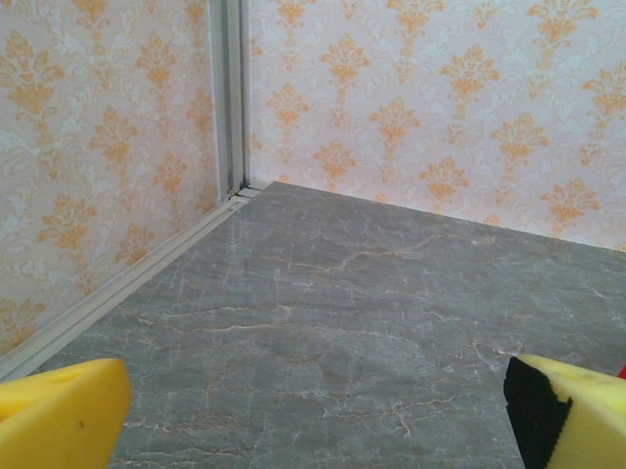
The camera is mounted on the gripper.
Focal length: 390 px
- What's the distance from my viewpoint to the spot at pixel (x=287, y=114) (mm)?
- 518 mm
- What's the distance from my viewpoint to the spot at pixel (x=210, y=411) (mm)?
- 225 mm
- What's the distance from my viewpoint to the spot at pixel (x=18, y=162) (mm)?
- 283 mm
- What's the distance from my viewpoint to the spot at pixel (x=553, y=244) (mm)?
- 423 mm
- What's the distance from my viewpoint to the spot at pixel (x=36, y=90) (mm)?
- 284 mm
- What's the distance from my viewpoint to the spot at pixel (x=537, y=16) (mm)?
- 379 mm
